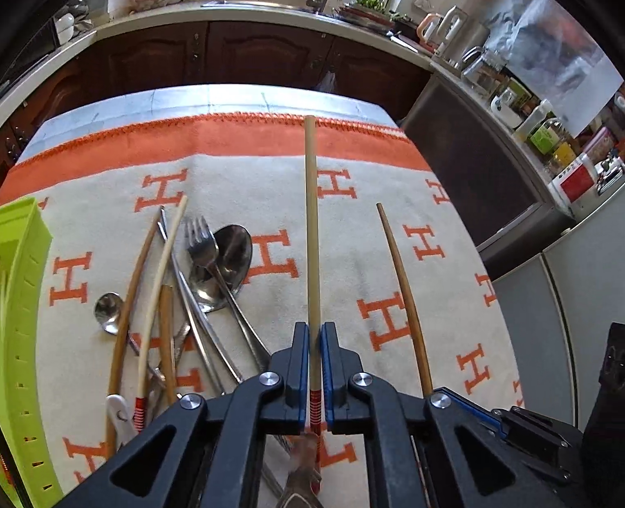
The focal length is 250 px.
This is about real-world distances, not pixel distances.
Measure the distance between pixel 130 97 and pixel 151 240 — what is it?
30.8 cm

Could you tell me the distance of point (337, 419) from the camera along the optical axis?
0.07 metres

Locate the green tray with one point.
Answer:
(20, 300)

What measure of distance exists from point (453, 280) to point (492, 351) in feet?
0.32

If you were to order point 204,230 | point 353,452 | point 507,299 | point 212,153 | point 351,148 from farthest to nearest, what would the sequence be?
1. point 507,299
2. point 351,148
3. point 212,153
4. point 204,230
5. point 353,452

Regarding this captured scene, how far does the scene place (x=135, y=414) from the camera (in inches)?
4.04

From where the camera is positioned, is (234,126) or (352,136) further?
(352,136)

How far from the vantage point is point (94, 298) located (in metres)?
0.13

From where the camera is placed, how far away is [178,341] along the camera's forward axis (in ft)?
0.46

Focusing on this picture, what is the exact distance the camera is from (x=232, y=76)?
0.59m

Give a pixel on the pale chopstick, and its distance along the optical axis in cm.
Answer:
(311, 235), 13.1 cm

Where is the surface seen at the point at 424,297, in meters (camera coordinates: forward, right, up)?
(0.221, 0.107, -0.040)

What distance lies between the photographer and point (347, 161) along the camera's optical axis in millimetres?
287

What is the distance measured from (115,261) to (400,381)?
9.71 inches

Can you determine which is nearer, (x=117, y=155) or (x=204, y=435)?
(x=204, y=435)

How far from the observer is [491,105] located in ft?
1.60

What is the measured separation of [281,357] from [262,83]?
2.653ft

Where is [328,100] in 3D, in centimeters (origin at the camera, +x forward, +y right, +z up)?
(37.5, 2.9, 26.5)

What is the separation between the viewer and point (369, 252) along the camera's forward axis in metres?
0.23
